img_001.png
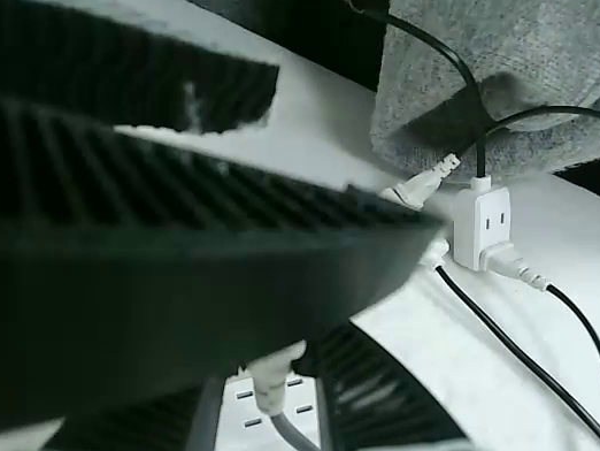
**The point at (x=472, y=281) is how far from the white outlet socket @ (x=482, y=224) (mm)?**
about 38 millimetres

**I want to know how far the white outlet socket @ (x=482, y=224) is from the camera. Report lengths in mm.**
about 319 millimetres

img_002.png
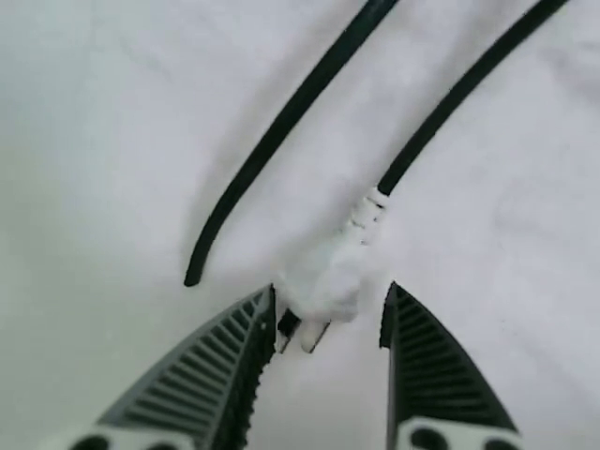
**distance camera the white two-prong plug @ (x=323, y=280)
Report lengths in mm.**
about 142 millimetres

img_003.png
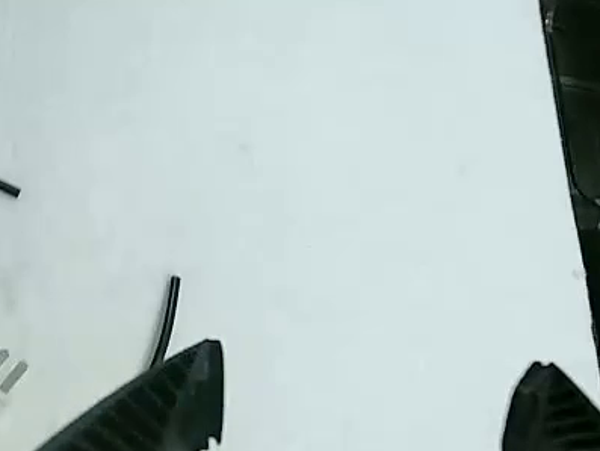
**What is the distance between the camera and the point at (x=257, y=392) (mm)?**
about 360 millimetres

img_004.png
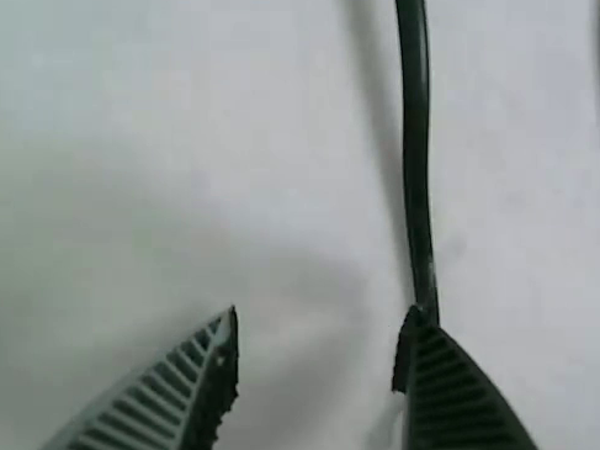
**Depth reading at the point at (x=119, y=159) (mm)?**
about 131 millimetres

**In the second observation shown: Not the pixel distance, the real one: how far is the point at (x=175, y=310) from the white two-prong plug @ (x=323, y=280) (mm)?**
about 61 millimetres

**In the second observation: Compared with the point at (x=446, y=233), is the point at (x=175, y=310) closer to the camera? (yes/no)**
no

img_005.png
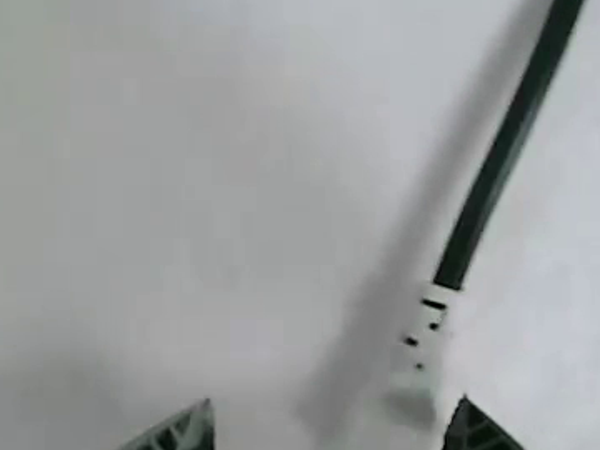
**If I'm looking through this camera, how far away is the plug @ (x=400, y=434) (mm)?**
about 148 millimetres

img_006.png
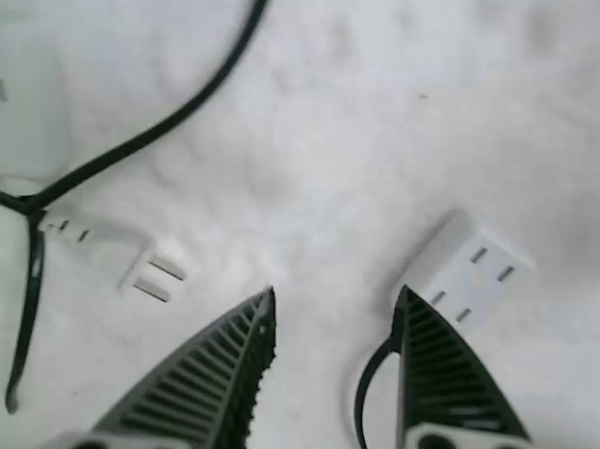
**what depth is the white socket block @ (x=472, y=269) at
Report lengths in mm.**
about 169 millimetres

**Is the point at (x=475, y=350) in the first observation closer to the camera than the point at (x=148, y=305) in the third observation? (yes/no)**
yes

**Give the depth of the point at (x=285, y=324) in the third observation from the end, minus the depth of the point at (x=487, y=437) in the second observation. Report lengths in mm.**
81 millimetres

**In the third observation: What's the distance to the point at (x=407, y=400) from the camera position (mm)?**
about 397 millimetres

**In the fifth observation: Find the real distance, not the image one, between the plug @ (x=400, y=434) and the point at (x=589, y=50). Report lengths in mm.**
about 78 millimetres

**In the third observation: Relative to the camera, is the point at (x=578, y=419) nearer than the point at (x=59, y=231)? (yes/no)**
yes

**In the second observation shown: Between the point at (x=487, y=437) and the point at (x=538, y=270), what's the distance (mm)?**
about 84 millimetres

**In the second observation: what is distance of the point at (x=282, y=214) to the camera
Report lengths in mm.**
about 145 millimetres

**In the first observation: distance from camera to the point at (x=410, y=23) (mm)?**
about 317 millimetres

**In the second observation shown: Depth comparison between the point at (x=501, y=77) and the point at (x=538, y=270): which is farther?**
the point at (x=538, y=270)

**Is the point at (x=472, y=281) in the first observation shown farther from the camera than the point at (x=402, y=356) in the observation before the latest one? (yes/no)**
yes

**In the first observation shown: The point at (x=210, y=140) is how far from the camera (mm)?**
about 376 millimetres

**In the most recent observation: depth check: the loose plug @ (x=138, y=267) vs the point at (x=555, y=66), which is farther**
the loose plug @ (x=138, y=267)

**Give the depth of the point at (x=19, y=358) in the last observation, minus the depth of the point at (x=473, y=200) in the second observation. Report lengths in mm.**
69 millimetres

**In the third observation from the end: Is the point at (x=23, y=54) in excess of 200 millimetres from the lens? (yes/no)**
no

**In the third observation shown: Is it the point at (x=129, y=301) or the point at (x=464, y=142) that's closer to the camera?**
the point at (x=129, y=301)

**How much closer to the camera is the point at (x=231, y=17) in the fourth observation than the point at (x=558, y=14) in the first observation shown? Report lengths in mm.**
144 millimetres

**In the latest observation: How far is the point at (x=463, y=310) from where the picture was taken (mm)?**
about 180 millimetres

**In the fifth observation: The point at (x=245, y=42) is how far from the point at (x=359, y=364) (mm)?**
about 65 millimetres

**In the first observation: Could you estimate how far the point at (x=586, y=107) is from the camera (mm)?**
about 287 millimetres

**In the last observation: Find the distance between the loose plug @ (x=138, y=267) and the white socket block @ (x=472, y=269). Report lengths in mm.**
about 131 millimetres

